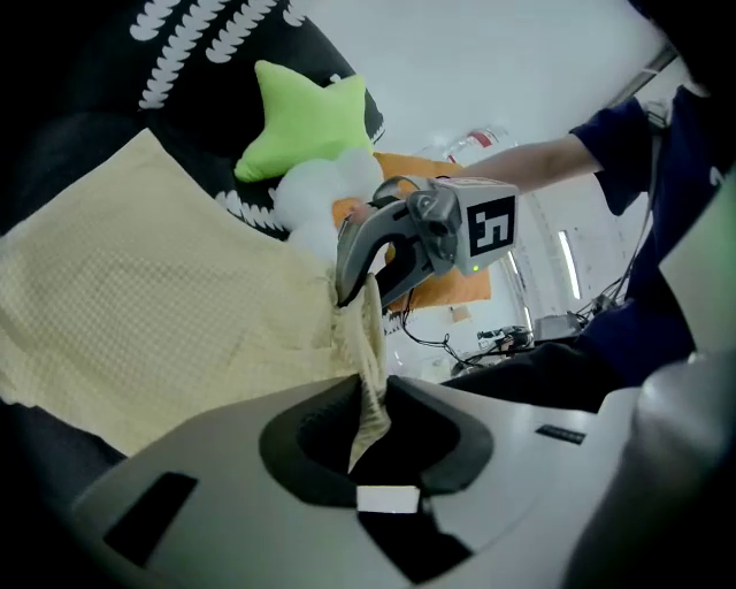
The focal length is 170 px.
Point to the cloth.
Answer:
[368,414]

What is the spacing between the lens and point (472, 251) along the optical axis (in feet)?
0.503

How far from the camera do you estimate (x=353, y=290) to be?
0.162 meters

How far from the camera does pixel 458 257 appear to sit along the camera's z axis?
17.0 cm

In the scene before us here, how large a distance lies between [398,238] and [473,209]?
0.072 metres

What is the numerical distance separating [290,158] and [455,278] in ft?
1.572

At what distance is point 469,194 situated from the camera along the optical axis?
0.123m

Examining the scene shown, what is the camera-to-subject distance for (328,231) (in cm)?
26.9

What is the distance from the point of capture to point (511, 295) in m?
3.435

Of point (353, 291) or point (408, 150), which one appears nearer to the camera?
point (353, 291)

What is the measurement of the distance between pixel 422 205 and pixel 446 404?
0.146m

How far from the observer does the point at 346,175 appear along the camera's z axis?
292 mm

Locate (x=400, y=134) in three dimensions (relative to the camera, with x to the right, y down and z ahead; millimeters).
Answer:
(134, -677, 577)

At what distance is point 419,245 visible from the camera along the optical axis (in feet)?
0.558

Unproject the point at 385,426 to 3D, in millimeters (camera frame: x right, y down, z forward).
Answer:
(11, 87, 97)

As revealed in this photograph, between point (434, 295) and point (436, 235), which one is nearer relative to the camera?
point (436, 235)

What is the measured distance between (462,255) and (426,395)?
139mm
